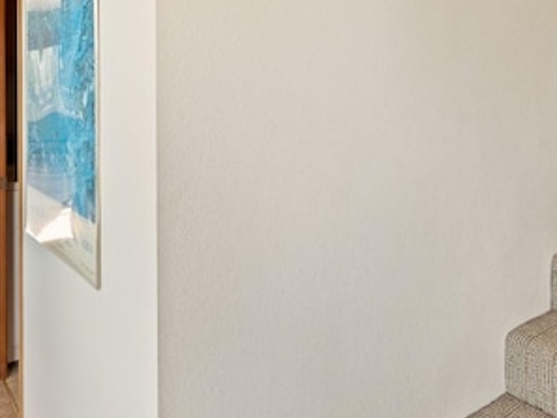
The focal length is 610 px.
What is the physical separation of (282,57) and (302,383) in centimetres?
66

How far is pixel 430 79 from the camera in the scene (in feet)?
4.62

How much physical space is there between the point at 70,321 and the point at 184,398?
0.59 meters

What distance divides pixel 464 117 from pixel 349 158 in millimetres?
411

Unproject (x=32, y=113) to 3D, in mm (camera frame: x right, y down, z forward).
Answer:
(-728, -288, 1786)

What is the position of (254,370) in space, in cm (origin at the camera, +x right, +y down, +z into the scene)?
(-5, 30, 123)

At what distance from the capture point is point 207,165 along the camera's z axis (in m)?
1.09

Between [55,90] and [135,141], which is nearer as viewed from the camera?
[135,141]

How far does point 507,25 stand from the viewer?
1578mm

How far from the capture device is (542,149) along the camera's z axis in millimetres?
1761

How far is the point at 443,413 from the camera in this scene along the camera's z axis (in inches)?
63.8

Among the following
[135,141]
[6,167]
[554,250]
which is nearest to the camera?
[135,141]

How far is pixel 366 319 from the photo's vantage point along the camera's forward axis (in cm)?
139

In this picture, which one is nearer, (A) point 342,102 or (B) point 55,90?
(A) point 342,102

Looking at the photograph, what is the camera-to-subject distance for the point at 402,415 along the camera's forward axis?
1.52 meters

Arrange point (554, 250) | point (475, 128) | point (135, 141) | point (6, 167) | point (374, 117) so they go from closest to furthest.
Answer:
point (135, 141)
point (374, 117)
point (475, 128)
point (554, 250)
point (6, 167)

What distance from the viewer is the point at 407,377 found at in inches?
59.5

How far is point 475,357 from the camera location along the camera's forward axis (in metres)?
1.68

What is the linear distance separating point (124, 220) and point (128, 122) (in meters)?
0.19

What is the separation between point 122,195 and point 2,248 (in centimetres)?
184

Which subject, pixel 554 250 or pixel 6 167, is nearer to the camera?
pixel 554 250

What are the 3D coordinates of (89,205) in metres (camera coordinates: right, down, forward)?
(-0.42, -0.01, 1.38)

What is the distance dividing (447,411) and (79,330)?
937 millimetres
